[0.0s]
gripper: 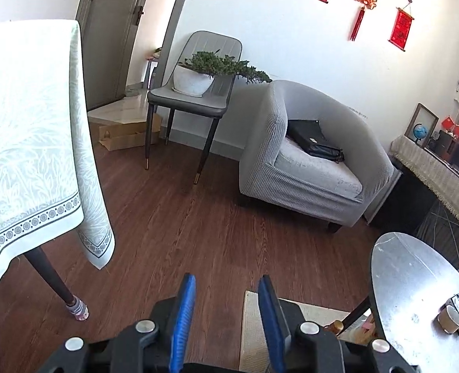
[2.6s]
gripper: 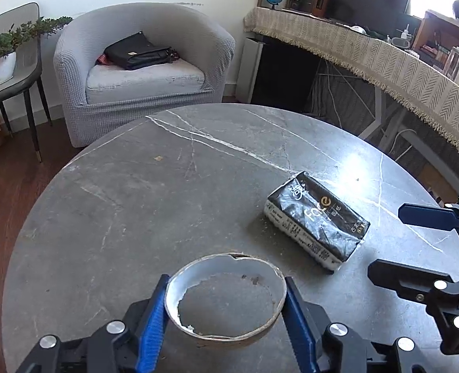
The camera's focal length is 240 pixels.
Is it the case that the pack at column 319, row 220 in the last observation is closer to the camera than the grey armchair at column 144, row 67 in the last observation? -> yes
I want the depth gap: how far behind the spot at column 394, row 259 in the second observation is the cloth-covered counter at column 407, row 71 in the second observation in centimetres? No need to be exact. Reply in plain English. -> From the camera, the cloth-covered counter at column 407, row 71 in the second observation is more distant than the spot at column 394, row 259 in the second observation by 43 cm.
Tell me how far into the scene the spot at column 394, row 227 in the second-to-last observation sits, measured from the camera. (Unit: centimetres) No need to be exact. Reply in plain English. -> Relative to the camera, the spot at column 394, row 227 in the second-to-last observation sits at a depth of 153 cm.
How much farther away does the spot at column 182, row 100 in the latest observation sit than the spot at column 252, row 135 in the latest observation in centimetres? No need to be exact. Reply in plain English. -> The depth of the spot at column 182, row 100 in the latest observation minus the depth of the spot at column 252, row 135 in the latest observation comes out to 67 cm.
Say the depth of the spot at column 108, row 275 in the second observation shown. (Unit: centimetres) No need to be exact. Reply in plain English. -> The camera is separated from the spot at column 108, row 275 in the second observation shown by 13 cm.
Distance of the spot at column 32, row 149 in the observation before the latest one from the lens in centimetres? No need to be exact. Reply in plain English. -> The camera is separated from the spot at column 32, row 149 in the observation before the latest one by 21 cm.
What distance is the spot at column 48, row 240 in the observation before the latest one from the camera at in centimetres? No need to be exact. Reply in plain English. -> From the lens, the spot at column 48, row 240 in the observation before the latest one is about 26 cm away.
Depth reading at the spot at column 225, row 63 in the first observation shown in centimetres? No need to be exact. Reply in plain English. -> In camera coordinates, the spot at column 225, row 63 in the first observation shown has a depth of 119 cm.
